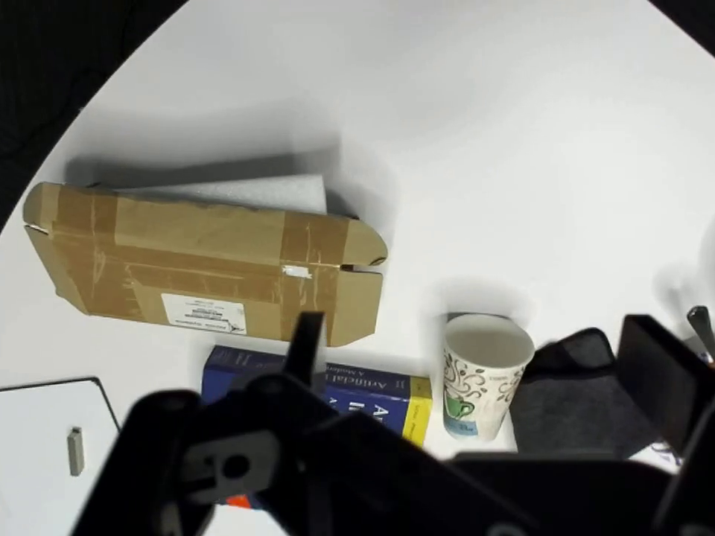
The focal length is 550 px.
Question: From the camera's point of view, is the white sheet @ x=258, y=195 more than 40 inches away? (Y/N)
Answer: N

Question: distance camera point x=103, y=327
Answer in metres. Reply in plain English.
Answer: The distance from the camera to point x=103, y=327 is 0.611 metres.

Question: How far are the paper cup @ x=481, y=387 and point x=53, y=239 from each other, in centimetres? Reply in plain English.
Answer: The vector from the paper cup @ x=481, y=387 to point x=53, y=239 has a length of 40.2 centimetres.

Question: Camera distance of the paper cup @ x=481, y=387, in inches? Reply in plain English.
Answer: Relative to the camera, the paper cup @ x=481, y=387 sits at a depth of 20.3 inches.

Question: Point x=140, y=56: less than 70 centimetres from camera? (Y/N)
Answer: Y

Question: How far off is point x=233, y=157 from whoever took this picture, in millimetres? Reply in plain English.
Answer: In this image, the depth of point x=233, y=157 is roughly 529 millimetres.

